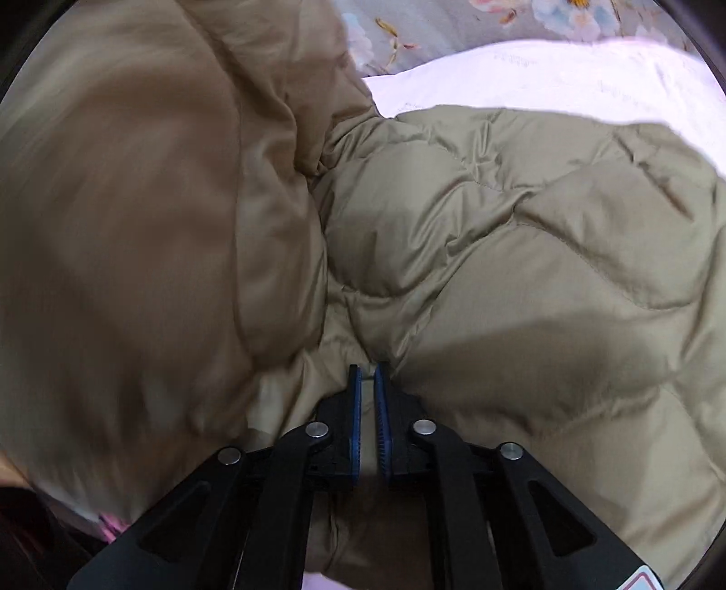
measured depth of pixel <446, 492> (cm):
4.9
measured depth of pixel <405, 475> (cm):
6.1
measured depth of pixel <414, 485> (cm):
6.4
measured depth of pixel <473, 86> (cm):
33.2
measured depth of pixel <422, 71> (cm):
46.1
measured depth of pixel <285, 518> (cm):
4.3
